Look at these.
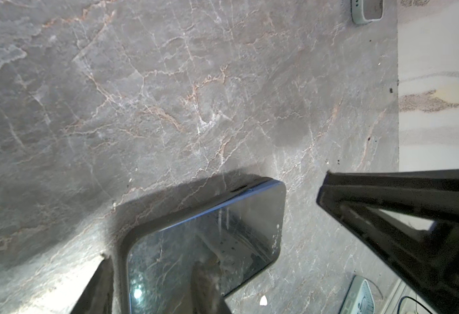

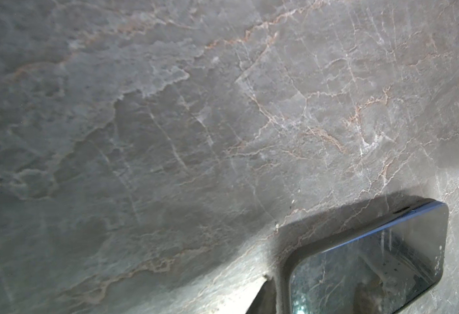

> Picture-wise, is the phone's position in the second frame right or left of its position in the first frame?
Right.
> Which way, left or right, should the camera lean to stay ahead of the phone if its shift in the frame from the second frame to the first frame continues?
Left.
